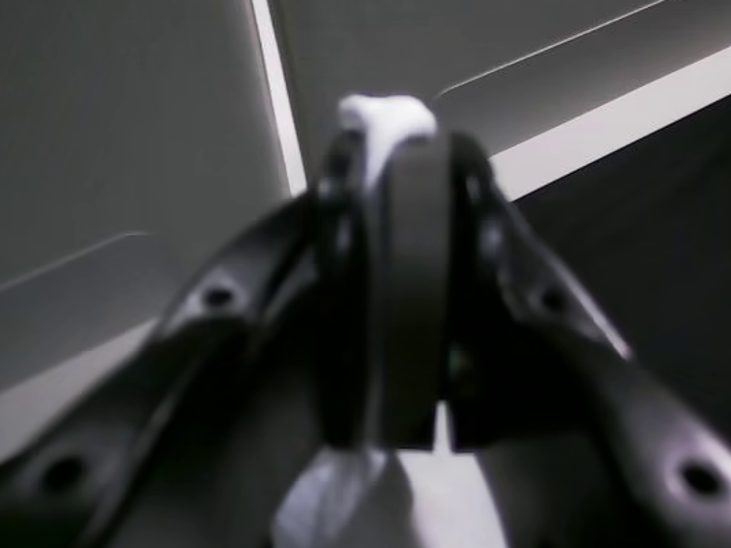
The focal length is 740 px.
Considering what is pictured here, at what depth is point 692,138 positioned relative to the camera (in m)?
0.655

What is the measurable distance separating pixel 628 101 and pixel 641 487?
699mm

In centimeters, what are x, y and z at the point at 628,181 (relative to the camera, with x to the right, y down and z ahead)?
(22.9, -8.1, 63.0)

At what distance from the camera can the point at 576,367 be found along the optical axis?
0.242 ft

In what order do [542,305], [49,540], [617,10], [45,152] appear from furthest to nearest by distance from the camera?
[617,10] > [45,152] > [542,305] > [49,540]

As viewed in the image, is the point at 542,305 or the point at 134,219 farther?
the point at 134,219

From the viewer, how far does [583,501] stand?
0.229 ft

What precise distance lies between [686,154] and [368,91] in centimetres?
30.1

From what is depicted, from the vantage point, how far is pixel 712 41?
0.713 m

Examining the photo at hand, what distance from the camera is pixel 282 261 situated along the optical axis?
0.092 meters

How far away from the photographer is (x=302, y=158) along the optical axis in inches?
21.90

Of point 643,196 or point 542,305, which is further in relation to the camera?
point 643,196

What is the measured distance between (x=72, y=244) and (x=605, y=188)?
0.425 metres

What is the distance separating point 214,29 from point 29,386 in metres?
0.303

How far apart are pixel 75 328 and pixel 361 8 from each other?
310 millimetres

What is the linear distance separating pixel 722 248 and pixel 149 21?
1.480 ft

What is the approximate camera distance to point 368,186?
0.102 meters

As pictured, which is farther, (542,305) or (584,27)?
(584,27)

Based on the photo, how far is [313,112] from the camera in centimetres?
53.3

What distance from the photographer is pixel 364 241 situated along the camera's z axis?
0.099m

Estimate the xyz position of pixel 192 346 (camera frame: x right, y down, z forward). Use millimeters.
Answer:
(-18, 7, 77)

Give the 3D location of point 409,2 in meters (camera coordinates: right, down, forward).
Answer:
(0.031, -0.191, 0.509)

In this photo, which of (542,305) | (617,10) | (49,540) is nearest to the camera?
(49,540)
